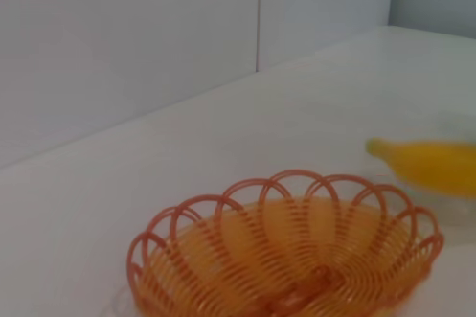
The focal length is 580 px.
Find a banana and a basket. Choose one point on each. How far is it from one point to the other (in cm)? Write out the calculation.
Banana: pixel (451, 169), depth ≈ 36.2 cm
Basket: pixel (313, 260), depth ≈ 33.5 cm
Gap in the image plane ≈ 10.2 cm
Depth gap = 36.2 - 33.5 = 2.7 cm
Distance = √(gap in the image plane² + depth gap²) = √(10.2² + 2.7²) = 10.6 cm
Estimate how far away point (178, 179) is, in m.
0.460
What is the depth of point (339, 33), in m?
0.848
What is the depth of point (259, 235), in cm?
33.7
